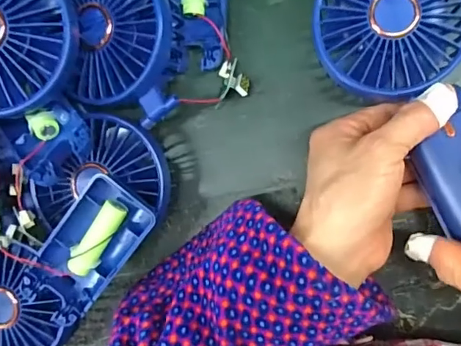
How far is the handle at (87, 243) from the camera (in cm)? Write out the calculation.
Edges: (120, 185), (49, 275)
Real size ~ 7.0 cm
Apparent size = sqrt((120 - 49)**2 + (275 - 185)**2) = 115 px
Focal length ~ 480 px
Distance = focal length * real size / apparent size = 480 * 7.0 / 115 = 29.2 cm
